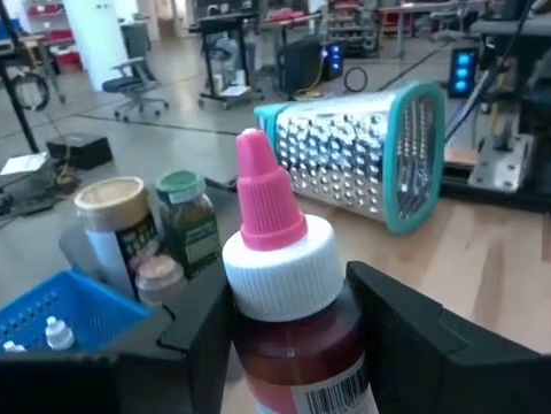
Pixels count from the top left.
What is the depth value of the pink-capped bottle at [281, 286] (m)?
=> 0.08 meters
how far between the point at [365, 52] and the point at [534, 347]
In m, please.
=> 5.49 meters
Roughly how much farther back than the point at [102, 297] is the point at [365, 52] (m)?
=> 4.90 meters
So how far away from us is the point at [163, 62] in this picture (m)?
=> 5.48 meters
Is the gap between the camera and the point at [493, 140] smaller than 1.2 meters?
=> yes
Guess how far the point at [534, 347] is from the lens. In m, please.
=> 0.28 meters
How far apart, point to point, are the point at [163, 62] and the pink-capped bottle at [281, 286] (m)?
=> 6.07 meters
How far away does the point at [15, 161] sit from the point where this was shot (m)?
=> 2.83 meters
